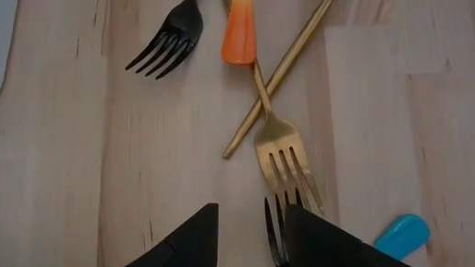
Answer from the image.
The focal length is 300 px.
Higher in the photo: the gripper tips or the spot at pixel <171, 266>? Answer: The gripper tips
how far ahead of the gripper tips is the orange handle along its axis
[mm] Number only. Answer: 85
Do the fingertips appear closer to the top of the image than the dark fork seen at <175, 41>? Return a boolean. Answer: False
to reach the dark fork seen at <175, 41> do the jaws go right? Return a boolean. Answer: False
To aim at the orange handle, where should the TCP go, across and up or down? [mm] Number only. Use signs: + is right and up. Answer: [-5, 61]
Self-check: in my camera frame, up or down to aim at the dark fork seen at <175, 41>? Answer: up
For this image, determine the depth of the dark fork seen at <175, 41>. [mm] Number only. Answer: 187
